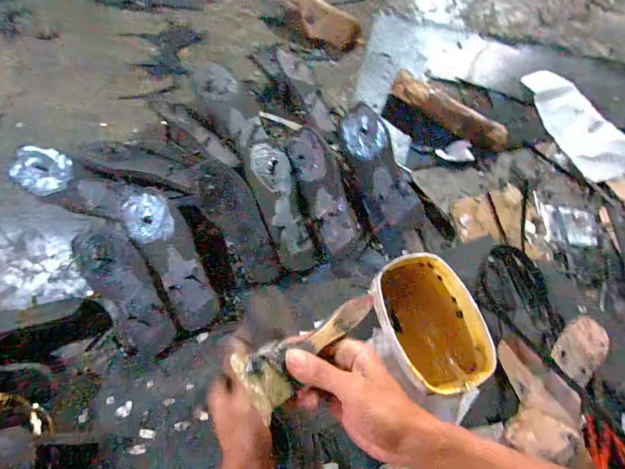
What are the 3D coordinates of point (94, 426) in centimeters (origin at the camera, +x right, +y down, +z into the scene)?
(-32.6, 28.7, 48.7)

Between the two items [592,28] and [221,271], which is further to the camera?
[592,28]

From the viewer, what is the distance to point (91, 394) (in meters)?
0.511

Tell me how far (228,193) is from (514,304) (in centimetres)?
53.5

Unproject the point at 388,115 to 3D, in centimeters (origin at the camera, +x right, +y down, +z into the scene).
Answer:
(16.9, -26.3, 72.0)

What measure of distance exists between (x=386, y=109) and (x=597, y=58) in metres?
0.575

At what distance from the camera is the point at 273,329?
56.0cm

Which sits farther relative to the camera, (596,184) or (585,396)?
(596,184)

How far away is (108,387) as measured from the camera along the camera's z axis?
51.7 cm

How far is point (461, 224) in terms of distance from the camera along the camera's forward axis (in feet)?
1.975

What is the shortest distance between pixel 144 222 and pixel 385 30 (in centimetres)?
71.3

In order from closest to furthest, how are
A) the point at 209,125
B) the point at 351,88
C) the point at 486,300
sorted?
the point at 486,300, the point at 209,125, the point at 351,88

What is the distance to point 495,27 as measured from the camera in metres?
0.820

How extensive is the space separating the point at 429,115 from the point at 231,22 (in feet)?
1.736

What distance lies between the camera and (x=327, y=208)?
1.996 feet

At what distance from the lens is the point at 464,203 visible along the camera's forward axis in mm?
621

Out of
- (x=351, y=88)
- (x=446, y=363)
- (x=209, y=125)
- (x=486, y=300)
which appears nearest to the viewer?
(x=446, y=363)

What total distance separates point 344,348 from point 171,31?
2.752 ft

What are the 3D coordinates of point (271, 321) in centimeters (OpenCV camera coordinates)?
(-7.1, 15.1, 56.3)

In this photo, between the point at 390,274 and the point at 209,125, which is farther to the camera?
the point at 209,125

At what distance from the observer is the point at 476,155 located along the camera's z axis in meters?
0.673

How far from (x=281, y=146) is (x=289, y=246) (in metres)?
0.206

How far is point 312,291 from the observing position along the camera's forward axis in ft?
1.909
